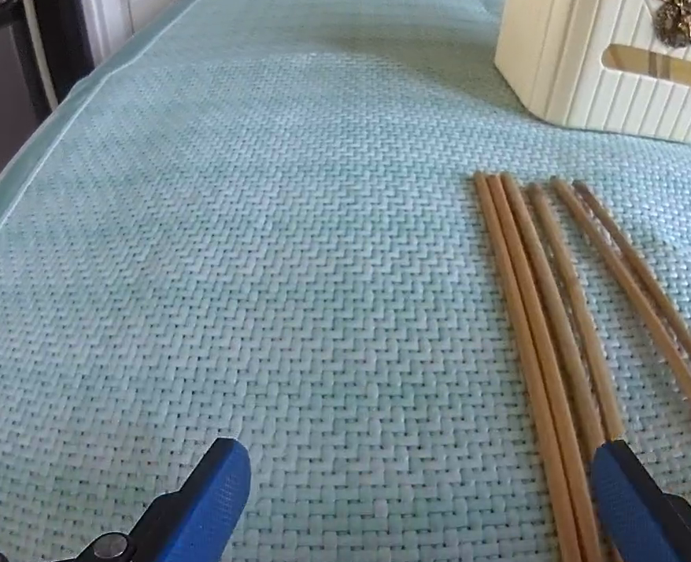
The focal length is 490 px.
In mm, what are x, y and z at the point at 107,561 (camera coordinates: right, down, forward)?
(-43, 47, 67)

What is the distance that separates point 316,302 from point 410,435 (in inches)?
2.60

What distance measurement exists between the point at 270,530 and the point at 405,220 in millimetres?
148

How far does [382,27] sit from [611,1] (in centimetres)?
24.9

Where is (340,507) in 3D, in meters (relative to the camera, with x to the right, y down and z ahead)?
(-0.003, 0.067, 0.134)

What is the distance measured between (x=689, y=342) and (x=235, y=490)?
0.592 ft

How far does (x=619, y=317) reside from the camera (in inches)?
7.12

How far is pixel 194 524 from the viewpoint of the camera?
83 mm

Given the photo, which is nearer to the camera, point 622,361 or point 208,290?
point 622,361

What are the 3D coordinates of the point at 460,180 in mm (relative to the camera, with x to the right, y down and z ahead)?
(59, -53, 247)

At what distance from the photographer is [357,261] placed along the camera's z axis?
0.677 ft

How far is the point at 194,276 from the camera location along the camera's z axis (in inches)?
8.01

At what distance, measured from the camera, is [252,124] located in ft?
0.961

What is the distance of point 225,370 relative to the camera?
171 mm

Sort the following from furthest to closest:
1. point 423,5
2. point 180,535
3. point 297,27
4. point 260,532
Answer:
1. point 423,5
2. point 297,27
3. point 260,532
4. point 180,535

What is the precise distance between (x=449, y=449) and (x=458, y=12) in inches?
19.53

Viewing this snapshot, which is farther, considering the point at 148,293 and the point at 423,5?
the point at 423,5

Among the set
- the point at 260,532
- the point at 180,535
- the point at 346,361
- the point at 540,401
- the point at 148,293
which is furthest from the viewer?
the point at 148,293

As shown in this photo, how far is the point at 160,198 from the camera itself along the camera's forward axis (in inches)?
9.59

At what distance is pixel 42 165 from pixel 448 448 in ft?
1.007

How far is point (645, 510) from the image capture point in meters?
0.072

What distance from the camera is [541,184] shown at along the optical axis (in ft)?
0.804
